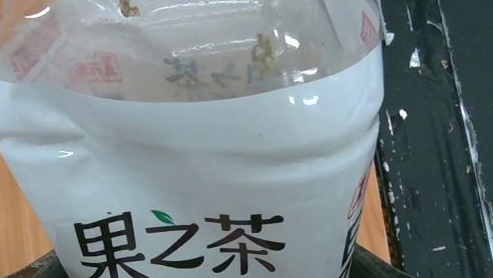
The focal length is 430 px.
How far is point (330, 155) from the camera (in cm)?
7.6
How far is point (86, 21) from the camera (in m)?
0.081
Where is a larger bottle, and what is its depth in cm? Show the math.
Pixel: (187, 199)
Opposite edges: (22, 189), (365, 189)
Size in the image = 365 - 22 = 343 px
Physical size: about 7.0 cm
Distance = focal length * physical size / size in the image = 430 * 7.0 / 343 = 8.8 cm
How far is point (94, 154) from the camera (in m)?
0.082
